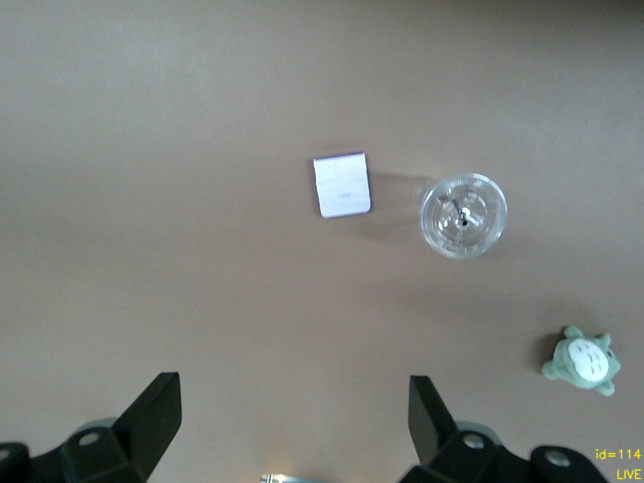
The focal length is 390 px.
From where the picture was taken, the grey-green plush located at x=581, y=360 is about 22.8 inches away.
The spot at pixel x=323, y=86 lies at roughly 21.4 inches from the camera.
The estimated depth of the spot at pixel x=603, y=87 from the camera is 21.2 inches.
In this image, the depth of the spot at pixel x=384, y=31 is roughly 20.6 inches.
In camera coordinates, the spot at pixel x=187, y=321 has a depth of 25.3 inches.
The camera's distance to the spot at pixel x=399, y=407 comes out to 26.7 inches.
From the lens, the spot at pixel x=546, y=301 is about 24.5 inches away.
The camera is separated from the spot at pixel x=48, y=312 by 25.3 inches.
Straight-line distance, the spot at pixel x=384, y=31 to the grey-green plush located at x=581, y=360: 21.9 inches.
